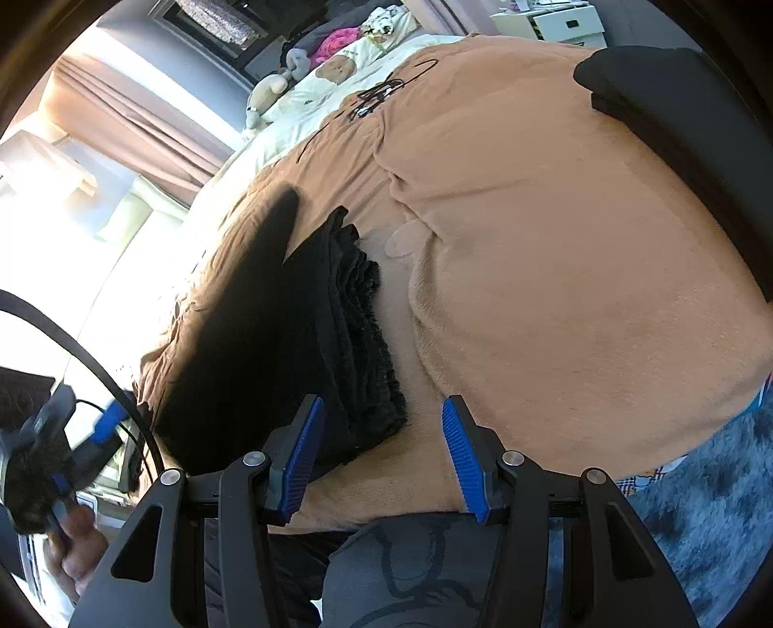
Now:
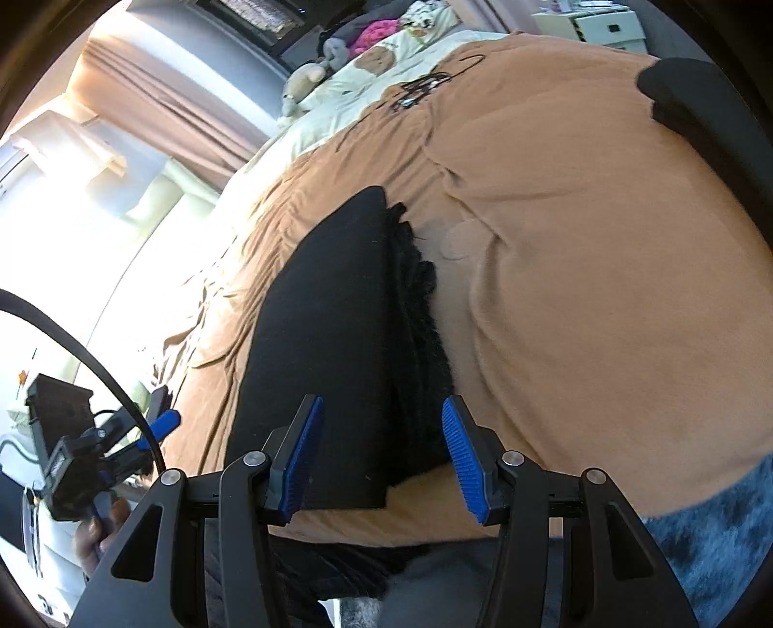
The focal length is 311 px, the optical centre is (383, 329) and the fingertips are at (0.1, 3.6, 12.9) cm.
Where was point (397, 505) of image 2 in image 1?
[350, 484]
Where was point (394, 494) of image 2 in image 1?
[346, 474]
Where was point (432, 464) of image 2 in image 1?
[377, 443]
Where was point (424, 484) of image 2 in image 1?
[373, 463]
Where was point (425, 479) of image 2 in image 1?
[374, 458]
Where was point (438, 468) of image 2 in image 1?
[384, 447]
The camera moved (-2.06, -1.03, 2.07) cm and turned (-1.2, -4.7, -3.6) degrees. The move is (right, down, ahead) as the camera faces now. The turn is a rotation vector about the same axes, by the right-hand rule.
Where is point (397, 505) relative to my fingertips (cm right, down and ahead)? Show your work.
Same point in image 1: (350, 484)
Lens distortion: too large to triangulate
Depth ≈ 18.0 cm
Right of the camera ≈ 0.9 cm
Down from the camera ≈ 11.5 cm
From the fingertips = (right, down, depth) − fingertips = (0.9, 11.5, 18.0) − (0.1, 3.6, 12.9) = (0.8, 7.9, 5.1) cm
If I closed now, would that point be between the fingertips? no
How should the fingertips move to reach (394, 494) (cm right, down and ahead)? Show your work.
Same point in image 1: (346, 474)
Lens distortion: too large to triangulate
Depth ≈ 18.4 cm
Right of the camera ≈ 0.7 cm
Down from the camera ≈ 10.8 cm
From the fingertips = (right, down, depth) − fingertips = (0.7, 10.8, 18.4) − (0.1, 3.6, 12.9) = (0.6, 7.2, 5.5) cm
If I closed now, would that point be between the fingertips? no
